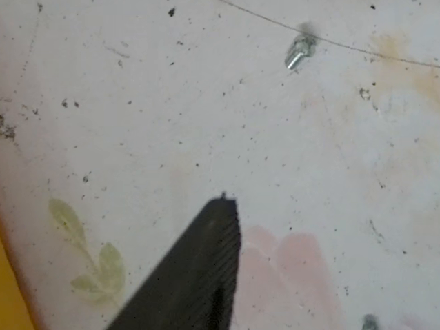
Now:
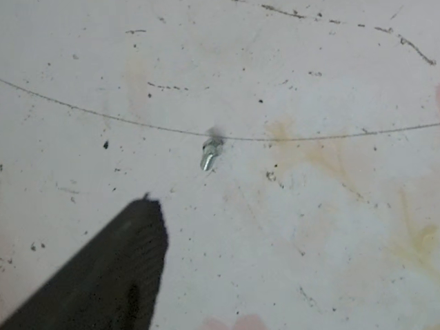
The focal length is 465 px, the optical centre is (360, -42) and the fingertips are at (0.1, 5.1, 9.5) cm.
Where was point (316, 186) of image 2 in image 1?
[417, 117]
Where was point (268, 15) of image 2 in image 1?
out of view
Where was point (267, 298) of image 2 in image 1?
[329, 222]
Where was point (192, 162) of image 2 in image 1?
[273, 57]
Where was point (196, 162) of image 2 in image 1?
[279, 58]
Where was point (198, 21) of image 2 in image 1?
out of view
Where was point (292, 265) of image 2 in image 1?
[367, 195]
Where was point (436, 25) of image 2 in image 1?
out of view
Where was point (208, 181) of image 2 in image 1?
[287, 81]
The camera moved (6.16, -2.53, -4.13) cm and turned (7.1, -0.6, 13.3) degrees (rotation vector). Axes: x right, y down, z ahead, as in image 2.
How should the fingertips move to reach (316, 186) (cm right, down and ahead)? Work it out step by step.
Same point in image 1: (417, 117)
Lens distortion: small
Corrected for the turn = (417, 117) rotated by (-7.1, 0.6, -13.3) degrees = (469, 165)
Disparity in x = 469 - 316 = 153 px
Pixels from centre = 469 - 360 = 109 px
Depth = (focal length * move right - pixels from centre * move ahead) / disparity = (465 * 6.16 - 109 * (-4.13)) / 153 = (2864.4 - (-450.17)) / 153 = 3314.57 / 153 = 21.7 cm
Right of the camera ~ -2.1 cm
Down from the camera ~ 9.9 cm
From the fingertips = (right, down, depth) - fingertips = (-2.1, 9.9, 21.7) - (0.1, 5.1, 9.5) = (-2.2, 4.8, 12.2) cm
Would the fingertips close on that exact spot? no
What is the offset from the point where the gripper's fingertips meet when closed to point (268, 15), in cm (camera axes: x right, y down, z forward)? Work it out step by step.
Same point in image 1: out of view, so can't triangulate
Depth by eye ~ 22.1 cm
Right of the camera ~ -4.4 cm
Down from the camera ~ 2.5 cm
From the fingertips = (right, down, depth) - fingertips = (-4.4, 2.5, 22.1) - (0.1, 5.1, 9.5) = (-4.5, -2.6, 12.6) cm
Would the fingertips close on that exact spot? no
